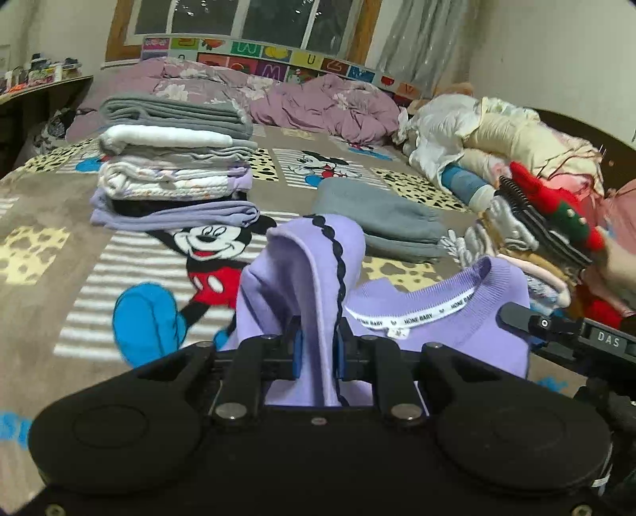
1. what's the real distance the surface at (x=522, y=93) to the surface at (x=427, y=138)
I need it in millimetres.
Approx. 814 millimetres
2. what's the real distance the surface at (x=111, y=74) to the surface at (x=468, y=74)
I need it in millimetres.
Approx. 2225 millimetres
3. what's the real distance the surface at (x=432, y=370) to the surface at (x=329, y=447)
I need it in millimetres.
Approx. 44 millimetres
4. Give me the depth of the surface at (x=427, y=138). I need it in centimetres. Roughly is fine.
Approx. 112 centimetres
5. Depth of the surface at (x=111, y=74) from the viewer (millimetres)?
Approx. 1085 millimetres
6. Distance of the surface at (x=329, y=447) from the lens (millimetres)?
Approx. 48 millimetres
